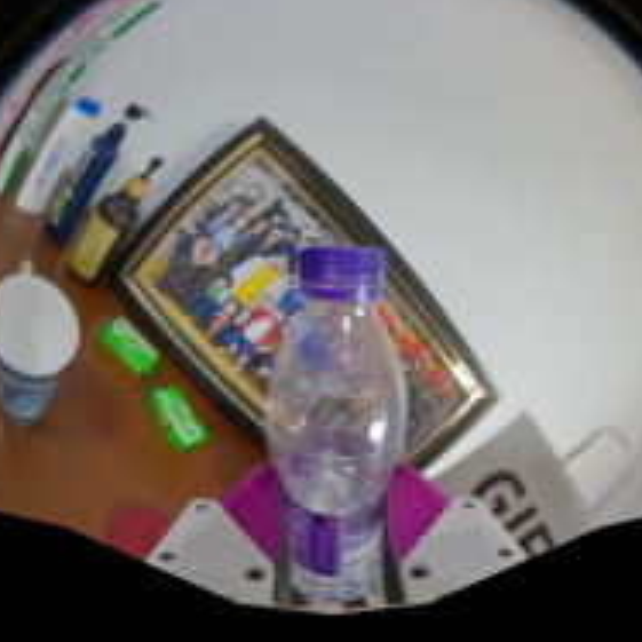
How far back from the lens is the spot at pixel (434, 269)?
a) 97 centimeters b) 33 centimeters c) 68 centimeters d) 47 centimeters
d
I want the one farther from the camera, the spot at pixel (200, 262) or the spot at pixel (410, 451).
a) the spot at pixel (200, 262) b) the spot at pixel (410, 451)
b
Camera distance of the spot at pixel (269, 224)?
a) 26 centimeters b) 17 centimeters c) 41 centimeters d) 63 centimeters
c
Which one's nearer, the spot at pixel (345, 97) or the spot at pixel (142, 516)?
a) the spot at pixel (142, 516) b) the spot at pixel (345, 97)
a
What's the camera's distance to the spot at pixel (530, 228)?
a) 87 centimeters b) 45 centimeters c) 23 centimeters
b
